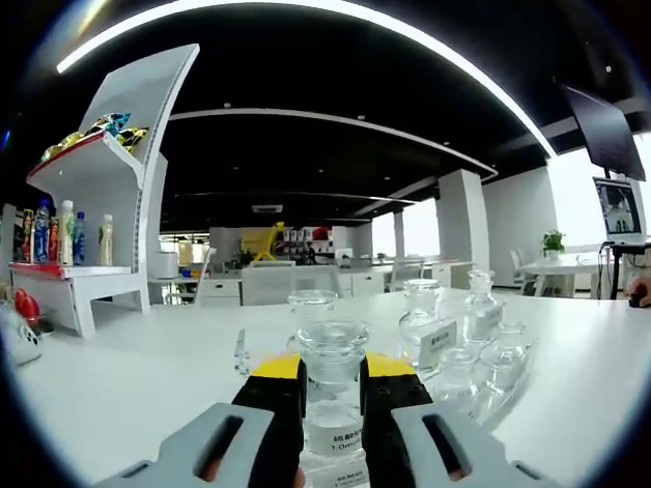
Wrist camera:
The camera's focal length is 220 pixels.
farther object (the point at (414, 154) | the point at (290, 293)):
the point at (414, 154)
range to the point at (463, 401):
0.12 m
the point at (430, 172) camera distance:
4.00 m
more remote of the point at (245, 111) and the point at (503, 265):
the point at (503, 265)
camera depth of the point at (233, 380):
0.27 m
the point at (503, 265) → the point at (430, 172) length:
2.63 m
